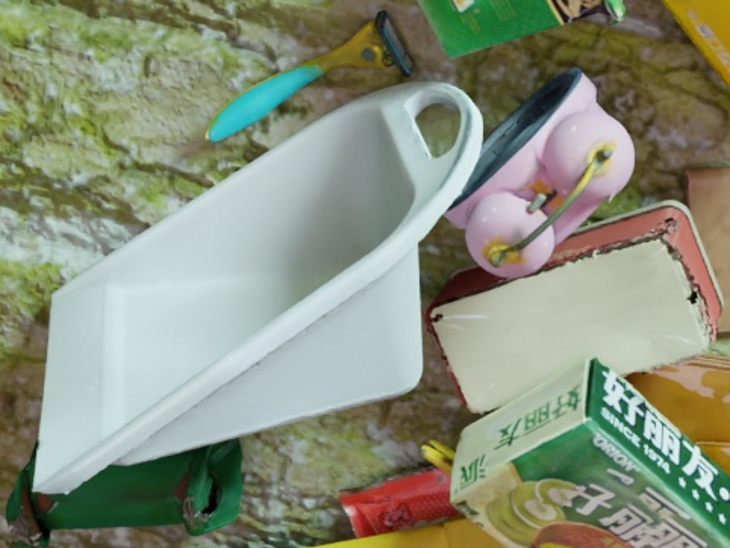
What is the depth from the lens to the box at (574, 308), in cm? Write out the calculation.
Edges: (444, 358), (710, 267)
True span across the view ≈ 17.2 cm
Apparent span = √((710 − 444)² + (358 − 267)²) = 281 px
Focal length ≈ 1390 px
Distance from the camera = focal length × true span ÷ apparent span = 1390 × 17.2 ÷ 281 = 85.1 cm
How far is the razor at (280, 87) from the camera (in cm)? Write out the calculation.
Edges: (209, 141), (397, 29)
True span across the view ≈ 13.2 cm
Apparent span = √((397 − 209)² + (141 − 29)²) = 219 px
Distance from the camera = focal length × true span ÷ apparent span = 1390 × 13.2 ÷ 219 = 83.8 cm
